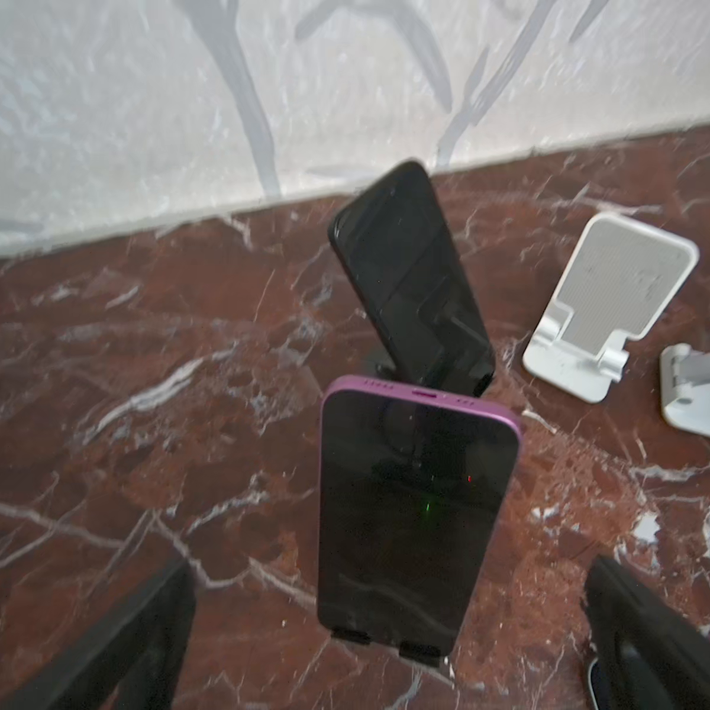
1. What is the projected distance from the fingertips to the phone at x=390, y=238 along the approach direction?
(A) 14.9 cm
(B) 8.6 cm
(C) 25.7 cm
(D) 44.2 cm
A
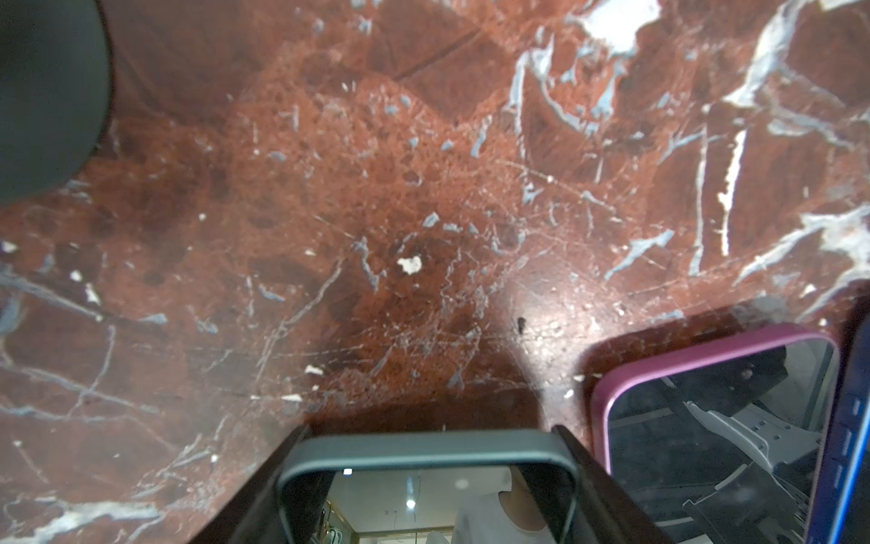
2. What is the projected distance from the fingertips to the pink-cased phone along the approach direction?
0.8 cm
